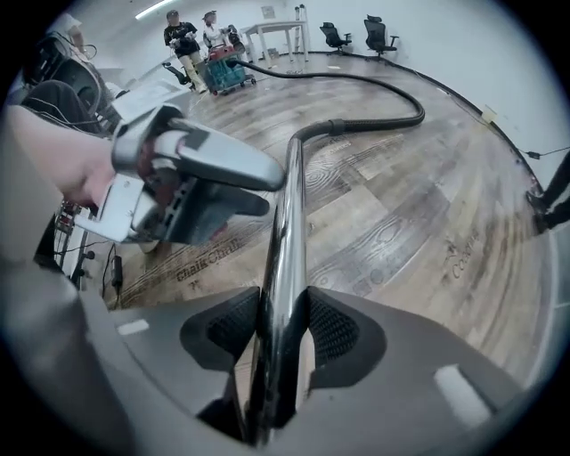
**Camera-to-hose @ (375,124) range in centimeters? Leave out the unit.**
35.0

**Which is nearest the camera out of pixel (380,126) and pixel (241,251)?**
pixel (241,251)

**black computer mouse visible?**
no

**Please report the distance between the lens and pixel (404,235). Use centimeters. Leave out the unit.**
23.0

